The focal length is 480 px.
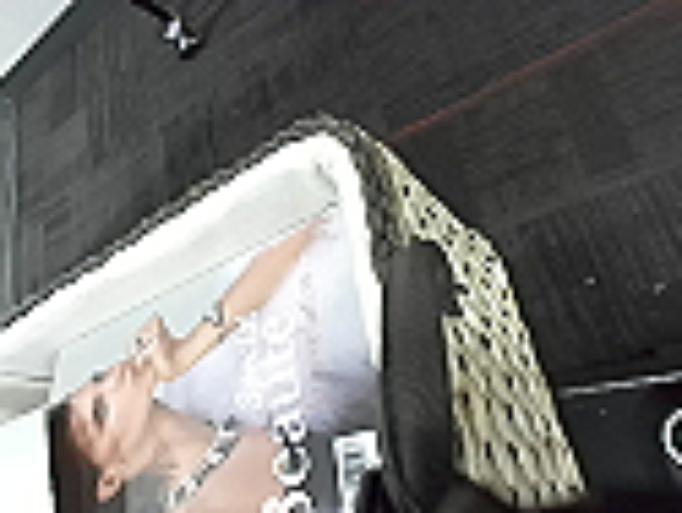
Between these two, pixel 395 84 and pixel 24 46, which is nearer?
pixel 395 84

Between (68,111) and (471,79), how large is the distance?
141.9cm

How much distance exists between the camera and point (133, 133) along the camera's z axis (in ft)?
4.54

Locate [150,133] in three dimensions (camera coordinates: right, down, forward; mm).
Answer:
(-544, -349, 1339)

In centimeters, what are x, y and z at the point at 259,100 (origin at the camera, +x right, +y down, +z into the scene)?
(-19.5, -37.0, 112.9)

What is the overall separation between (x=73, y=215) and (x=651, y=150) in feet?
5.01

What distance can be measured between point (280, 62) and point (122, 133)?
60.9 cm

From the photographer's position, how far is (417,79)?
91.4 cm

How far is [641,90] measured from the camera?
71.1 centimetres

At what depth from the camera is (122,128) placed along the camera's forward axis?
1.42 metres

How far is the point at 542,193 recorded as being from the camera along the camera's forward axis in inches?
29.84

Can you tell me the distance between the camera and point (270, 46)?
1138 millimetres

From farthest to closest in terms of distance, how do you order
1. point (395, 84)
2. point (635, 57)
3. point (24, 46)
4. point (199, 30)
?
point (24, 46)
point (199, 30)
point (395, 84)
point (635, 57)

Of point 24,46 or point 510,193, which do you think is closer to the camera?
point 510,193

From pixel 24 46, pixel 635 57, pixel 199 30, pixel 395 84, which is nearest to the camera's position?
pixel 635 57

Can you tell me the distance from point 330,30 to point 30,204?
1291 millimetres

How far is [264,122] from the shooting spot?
110.5 cm

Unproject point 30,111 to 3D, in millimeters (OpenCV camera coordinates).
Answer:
(-1195, -555, 1785)

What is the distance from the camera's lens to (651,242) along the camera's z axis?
2.207 feet

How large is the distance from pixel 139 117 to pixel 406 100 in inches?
34.05

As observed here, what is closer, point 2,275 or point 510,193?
point 510,193

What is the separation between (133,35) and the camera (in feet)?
4.83

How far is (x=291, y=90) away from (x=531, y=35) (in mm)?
508
